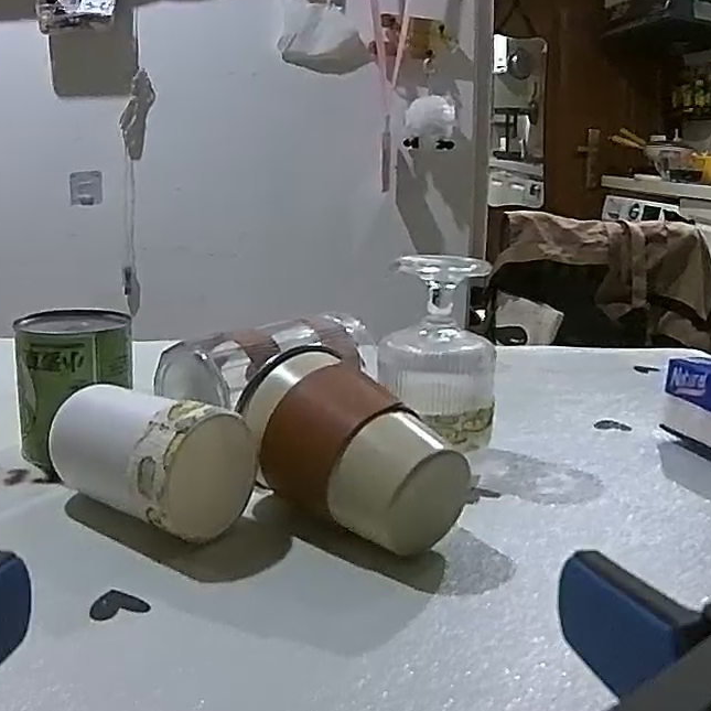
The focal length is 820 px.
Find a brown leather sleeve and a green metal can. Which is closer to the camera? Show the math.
Brown leather sleeve: at (311, 428), depth ≈ 37.5 cm
Green metal can: at (65, 353), depth ≈ 44.5 cm
Compare the depths: 37.5 < 44.5
Answer: brown leather sleeve
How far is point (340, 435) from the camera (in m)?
0.366
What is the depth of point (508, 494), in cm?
43.7
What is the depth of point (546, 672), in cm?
27.4
